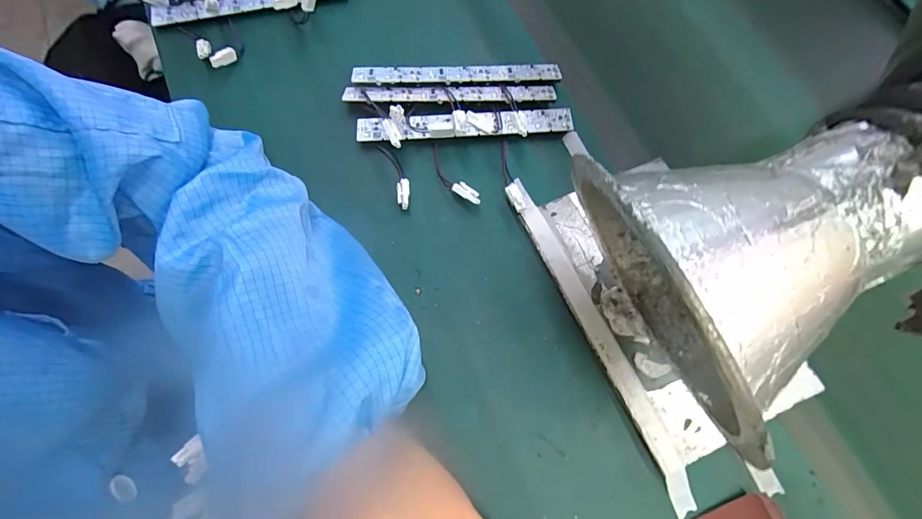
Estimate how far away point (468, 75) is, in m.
0.366
